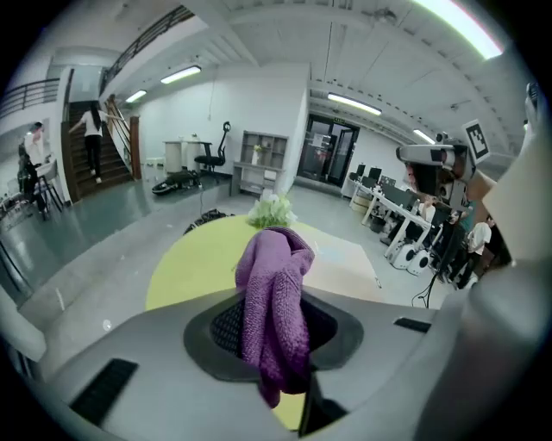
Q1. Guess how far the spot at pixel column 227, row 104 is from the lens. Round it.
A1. 203 cm

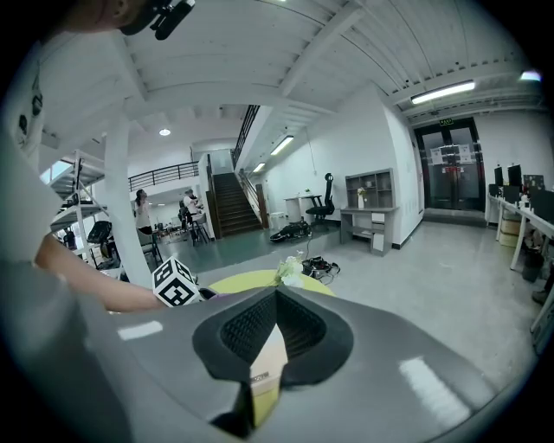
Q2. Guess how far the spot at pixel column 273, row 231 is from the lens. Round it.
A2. 315 cm

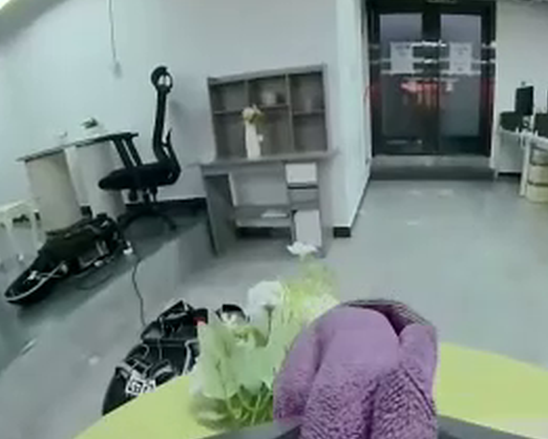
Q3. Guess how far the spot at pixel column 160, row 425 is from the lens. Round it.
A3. 26 cm

